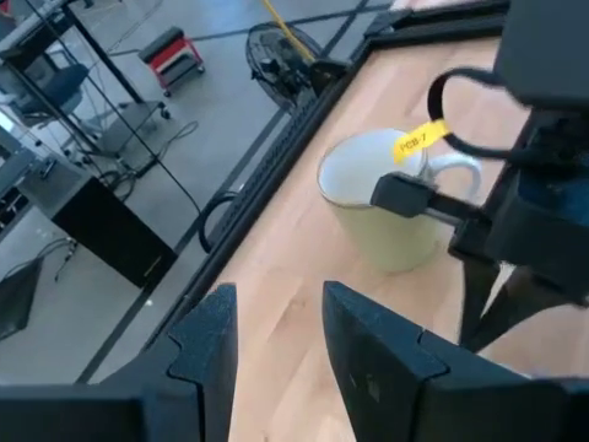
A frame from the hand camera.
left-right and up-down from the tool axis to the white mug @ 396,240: 12.6cm to the right; 7.6cm down
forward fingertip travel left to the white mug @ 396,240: 22.6cm
